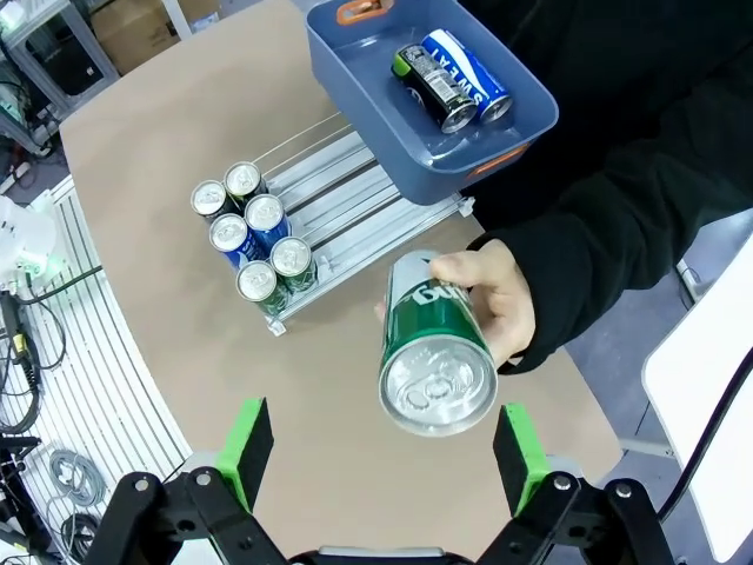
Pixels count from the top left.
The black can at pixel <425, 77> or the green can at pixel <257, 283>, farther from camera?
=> the green can
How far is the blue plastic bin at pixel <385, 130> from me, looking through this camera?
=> 41.2 cm
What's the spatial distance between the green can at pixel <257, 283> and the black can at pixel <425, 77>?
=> 32.2 cm
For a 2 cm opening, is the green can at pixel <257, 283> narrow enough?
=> no
